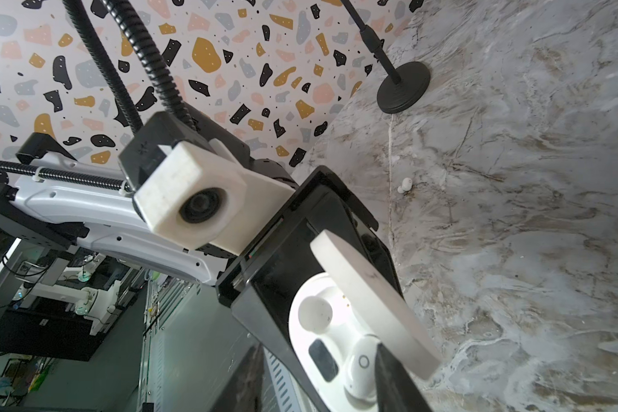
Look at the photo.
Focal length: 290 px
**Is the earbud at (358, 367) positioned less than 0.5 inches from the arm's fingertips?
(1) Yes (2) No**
(2)

